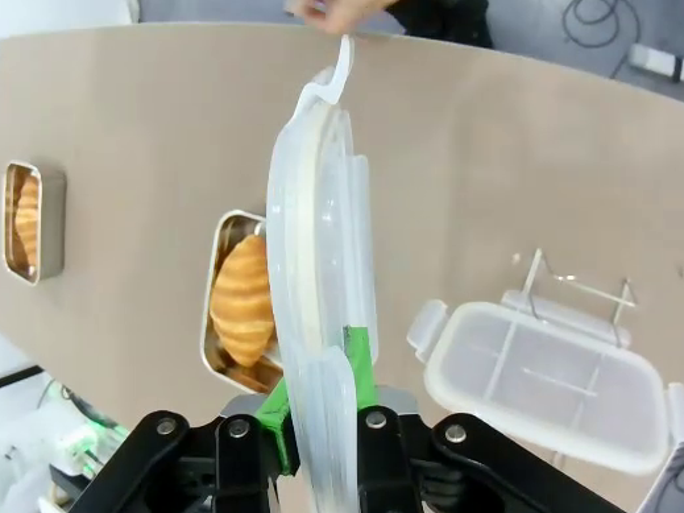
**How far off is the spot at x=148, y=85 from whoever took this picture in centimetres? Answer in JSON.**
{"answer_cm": 54.7}

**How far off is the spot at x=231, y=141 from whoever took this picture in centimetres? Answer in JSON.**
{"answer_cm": 51.0}

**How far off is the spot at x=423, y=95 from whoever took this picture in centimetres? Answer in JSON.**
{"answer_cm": 42.1}

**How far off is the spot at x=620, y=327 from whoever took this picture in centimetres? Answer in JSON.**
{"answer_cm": 38.1}

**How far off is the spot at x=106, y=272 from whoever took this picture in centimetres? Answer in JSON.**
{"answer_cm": 63.2}

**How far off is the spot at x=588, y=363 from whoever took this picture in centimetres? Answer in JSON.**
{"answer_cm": 33.3}

